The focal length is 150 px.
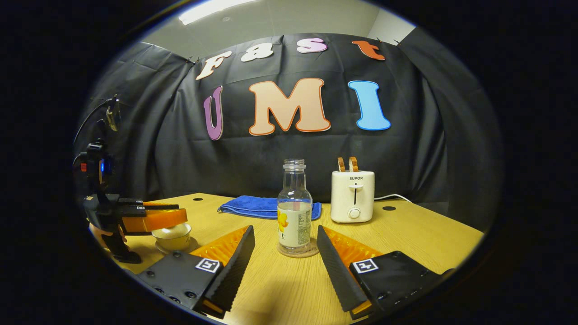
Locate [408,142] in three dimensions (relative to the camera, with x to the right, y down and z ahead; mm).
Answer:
(548, -124, 485)

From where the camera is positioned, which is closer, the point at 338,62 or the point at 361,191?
the point at 361,191

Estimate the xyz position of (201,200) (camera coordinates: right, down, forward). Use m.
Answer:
(-0.422, 0.188, 0.582)

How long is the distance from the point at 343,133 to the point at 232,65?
2.739 feet

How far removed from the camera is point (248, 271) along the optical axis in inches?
6.39

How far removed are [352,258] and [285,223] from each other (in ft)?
0.485

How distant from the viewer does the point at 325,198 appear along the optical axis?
1.955 ft

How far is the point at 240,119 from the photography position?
0.651 meters

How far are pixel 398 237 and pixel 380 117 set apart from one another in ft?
1.783

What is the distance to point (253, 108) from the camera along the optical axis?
0.632 m

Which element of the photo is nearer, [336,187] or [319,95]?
[336,187]

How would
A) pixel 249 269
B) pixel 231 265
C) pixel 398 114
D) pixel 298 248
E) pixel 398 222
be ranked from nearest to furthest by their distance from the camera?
pixel 231 265, pixel 249 269, pixel 298 248, pixel 398 222, pixel 398 114

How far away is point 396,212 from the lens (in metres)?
0.366

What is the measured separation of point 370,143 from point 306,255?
20.99 inches

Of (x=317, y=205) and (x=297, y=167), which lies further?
(x=317, y=205)

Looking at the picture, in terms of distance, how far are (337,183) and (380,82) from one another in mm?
635

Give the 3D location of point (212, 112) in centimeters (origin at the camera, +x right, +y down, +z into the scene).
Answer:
(-41.9, -33.5, 65.6)

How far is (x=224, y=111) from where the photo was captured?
26.20 inches

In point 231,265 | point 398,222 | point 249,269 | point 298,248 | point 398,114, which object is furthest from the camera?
point 398,114

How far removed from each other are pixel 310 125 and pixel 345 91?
0.256 m

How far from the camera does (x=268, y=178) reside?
0.639m

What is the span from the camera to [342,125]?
1.816ft

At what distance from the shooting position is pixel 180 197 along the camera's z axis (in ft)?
1.912
